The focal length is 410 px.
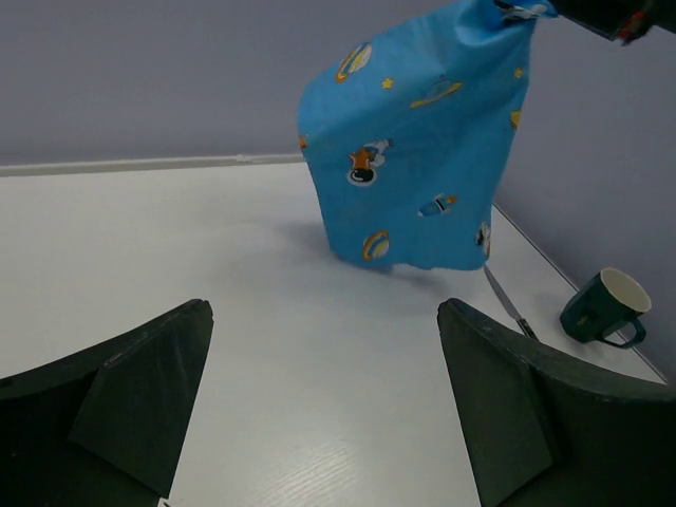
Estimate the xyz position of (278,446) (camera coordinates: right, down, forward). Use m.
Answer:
(-0.063, 0.187, 0.412)

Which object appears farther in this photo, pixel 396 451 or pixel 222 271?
pixel 222 271

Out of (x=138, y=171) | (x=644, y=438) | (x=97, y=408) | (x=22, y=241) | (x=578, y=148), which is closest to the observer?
(x=644, y=438)

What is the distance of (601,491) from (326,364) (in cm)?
44.2

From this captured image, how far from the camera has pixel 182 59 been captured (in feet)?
1.829

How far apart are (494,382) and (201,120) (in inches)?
25.53

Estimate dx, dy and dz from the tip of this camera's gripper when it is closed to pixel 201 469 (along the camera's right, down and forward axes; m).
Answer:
(-0.123, 0.176, 0.227)

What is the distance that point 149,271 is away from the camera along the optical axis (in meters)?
0.503

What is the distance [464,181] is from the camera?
482 mm

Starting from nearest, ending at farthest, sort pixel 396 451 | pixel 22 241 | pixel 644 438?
pixel 644 438 → pixel 396 451 → pixel 22 241

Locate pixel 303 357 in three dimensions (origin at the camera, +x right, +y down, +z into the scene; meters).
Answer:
(-0.044, 0.116, 0.489)

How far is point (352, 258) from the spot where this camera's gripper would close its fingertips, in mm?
458

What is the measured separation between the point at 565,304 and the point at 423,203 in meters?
0.393

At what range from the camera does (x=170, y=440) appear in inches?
4.54

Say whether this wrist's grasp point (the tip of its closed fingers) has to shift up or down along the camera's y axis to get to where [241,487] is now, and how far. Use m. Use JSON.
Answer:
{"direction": "down", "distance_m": 0.194}

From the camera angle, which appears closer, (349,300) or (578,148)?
(349,300)

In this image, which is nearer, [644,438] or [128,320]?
[644,438]

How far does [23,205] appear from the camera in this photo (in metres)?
0.512

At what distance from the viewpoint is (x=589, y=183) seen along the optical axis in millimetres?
772

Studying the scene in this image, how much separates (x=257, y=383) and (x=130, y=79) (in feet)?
1.417

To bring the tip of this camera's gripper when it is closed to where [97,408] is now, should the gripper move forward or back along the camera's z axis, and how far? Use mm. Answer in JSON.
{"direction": "back", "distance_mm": 68}

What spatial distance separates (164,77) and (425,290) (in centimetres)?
48.3

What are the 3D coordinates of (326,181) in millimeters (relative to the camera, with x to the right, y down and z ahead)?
(-18, -99, 520)

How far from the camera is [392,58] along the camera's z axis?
40.7 centimetres

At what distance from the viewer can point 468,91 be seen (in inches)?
16.06

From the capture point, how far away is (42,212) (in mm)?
513

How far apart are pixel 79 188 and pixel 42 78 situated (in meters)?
0.138
